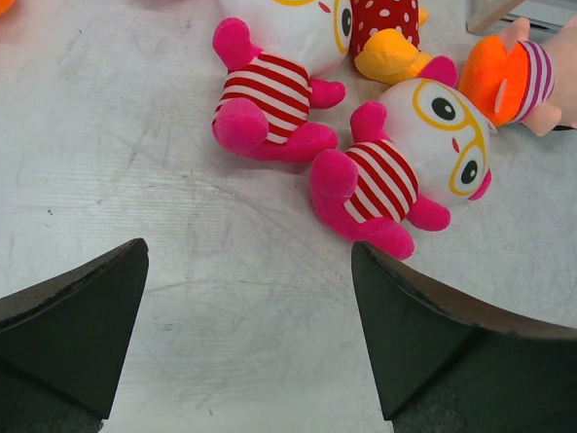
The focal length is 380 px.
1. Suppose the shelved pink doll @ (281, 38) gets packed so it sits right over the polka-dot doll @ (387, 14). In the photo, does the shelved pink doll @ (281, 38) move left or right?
right
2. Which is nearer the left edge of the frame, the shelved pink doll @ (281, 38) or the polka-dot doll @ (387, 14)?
the shelved pink doll
